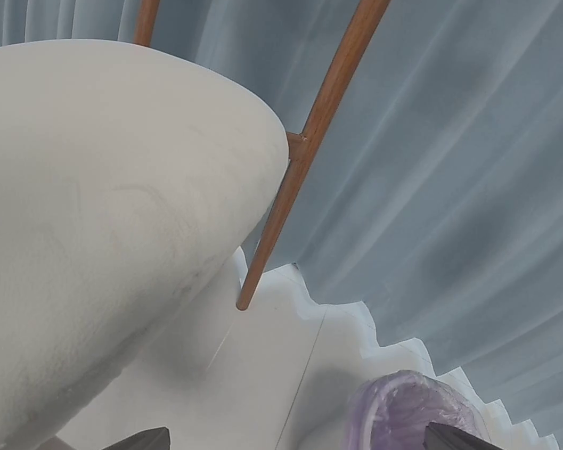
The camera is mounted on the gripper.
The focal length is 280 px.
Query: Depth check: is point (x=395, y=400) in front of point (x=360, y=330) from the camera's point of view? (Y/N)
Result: Y.
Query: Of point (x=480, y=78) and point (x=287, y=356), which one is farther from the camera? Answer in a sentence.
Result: It would be point (x=287, y=356).
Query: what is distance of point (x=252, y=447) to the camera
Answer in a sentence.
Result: That's 39.1 centimetres.
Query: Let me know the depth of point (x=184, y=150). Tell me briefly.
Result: 13.6 centimetres from the camera.
